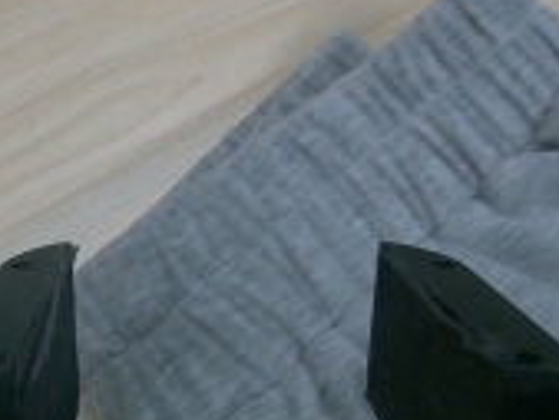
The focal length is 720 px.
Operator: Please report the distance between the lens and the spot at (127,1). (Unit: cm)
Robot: 21.7 cm
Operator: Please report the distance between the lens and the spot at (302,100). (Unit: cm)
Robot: 21.6 cm
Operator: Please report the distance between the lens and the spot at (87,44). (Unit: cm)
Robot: 20.7 cm
